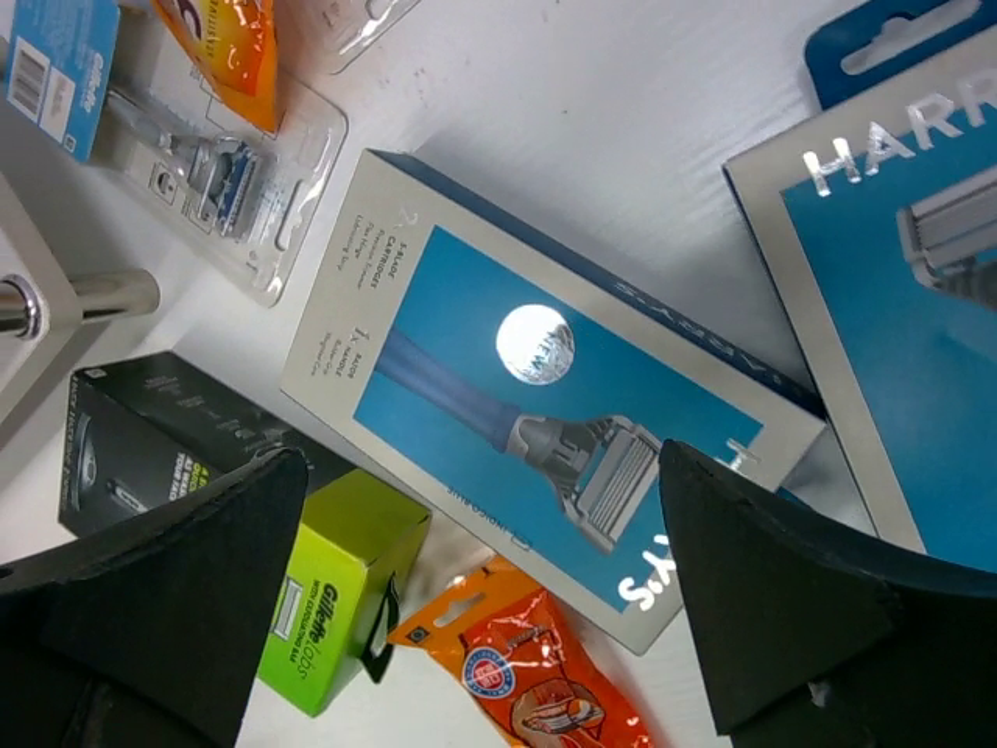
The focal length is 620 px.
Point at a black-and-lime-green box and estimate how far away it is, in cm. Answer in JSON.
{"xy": [362, 533], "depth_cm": 26.7}
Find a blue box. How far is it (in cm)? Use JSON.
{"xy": [514, 381], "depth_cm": 22.8}
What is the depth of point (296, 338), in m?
0.26
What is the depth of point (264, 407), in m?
0.33
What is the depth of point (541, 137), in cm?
23.7
